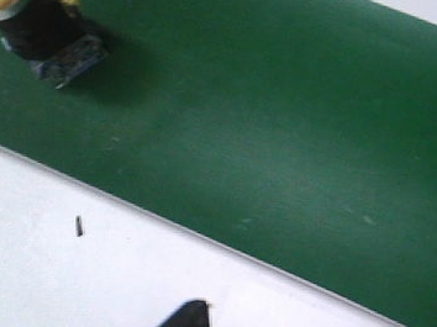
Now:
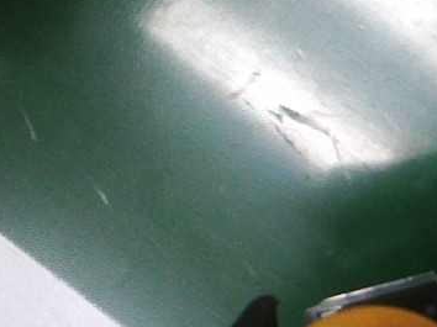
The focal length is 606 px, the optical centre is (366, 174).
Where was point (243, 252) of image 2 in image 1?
[142, 117]
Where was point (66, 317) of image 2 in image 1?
[43, 250]
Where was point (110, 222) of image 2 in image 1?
[57, 119]
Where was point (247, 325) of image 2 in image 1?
on the gripper
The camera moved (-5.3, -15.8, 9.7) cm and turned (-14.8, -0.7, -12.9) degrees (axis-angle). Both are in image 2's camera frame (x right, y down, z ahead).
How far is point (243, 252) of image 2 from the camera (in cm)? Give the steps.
Match in image 1: (142, 117)
Lens distortion: small
With the camera's turn undone = (142, 117) rotated by (14.8, 0.7, 12.9) degrees = (173, -99)
Disparity in y = -99 − 252 = -351 px
Pixels from centre = -99 − 174 = -273 px
Depth = (focal length × move down − pixels from centre × move ahead) ÷ disparity = (606 × (-15.8) − (-273) × 9.7) ÷ (-351) = (-9574.8 − (-2648.1)) ÷ (-351) = -6926.7 ÷ (-351) = 19.7 cm
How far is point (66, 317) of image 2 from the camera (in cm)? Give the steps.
Match in image 1: (43, 250)
Lens distortion: small
With the camera's turn undone = (43, 250) rotated by (14.8, 0.7, 12.9) degrees = (56, 20)
Disparity in y = 20 − 317 = -297 px
Pixels from centre = 20 − 174 = -154 px
Depth = (focal length × move down − pixels from centre × move ahead) ÷ disparity = (606 × (-15.8) − (-154) × 9.7) ÷ (-297) = (-9574.8 − (-1493.8)) ÷ (-297) = -8081 ÷ (-297) = 27.2 cm
